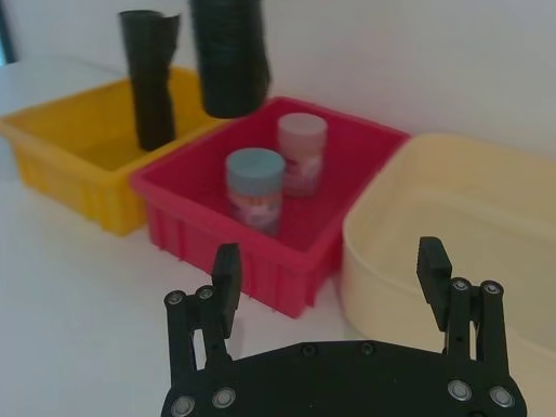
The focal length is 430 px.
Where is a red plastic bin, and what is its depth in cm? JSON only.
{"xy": [286, 265], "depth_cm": 29.8}
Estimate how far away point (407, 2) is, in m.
0.462
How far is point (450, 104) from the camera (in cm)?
48.4
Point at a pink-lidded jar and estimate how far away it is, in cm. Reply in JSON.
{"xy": [301, 130], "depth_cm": 42.7}
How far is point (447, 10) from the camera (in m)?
0.445
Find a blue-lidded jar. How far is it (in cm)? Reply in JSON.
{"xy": [255, 170], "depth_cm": 36.0}
